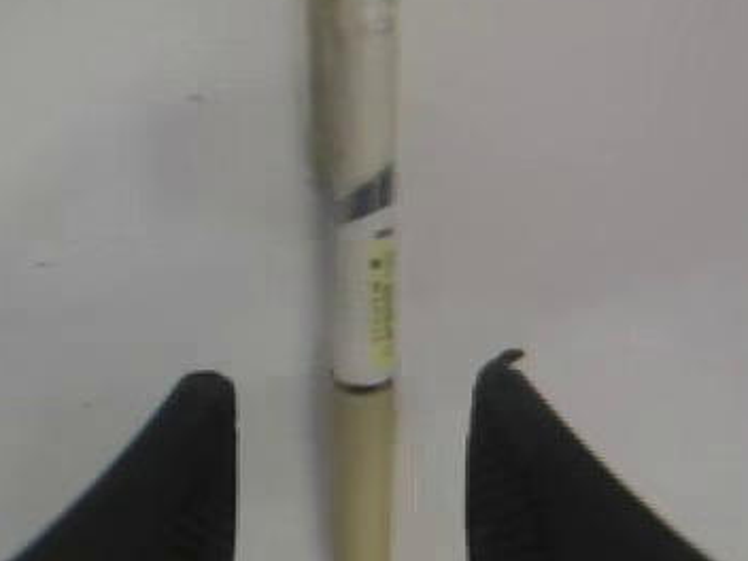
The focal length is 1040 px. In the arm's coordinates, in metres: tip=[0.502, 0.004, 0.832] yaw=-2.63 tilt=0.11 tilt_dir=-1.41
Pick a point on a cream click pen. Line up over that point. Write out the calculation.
Cream click pen: pixel (366, 268)
Going straight down, the gripper lands at: (334, 253)
Gap right in the picture: about 0.006 m
Gap up in the picture: about -0.003 m
Picture right, in the arm's axes = (cos(yaw), sin(yaw)) = (cos(-2.63), sin(-2.63)) = (-0.872, -0.490)
Picture up, in the arm's axes = (-sin(yaw), cos(yaw)) = (0.490, -0.872)
Move = gap right * picture right + gap up * picture up = 0.006 * (-0.872, -0.490) + (-0.003) * (0.490, -0.872) = (-0.007, 0.000) m
Goal = tip + move = (0.502, 0.004) + (-0.007, 0.000) = (0.495, 0.004) m
Length of the move = sqrt((-0.007)^2 + 0.000^2) = 0.007 m
Lined up to begin with (within 0.02 m)? 0.007 < 0.02, so yes
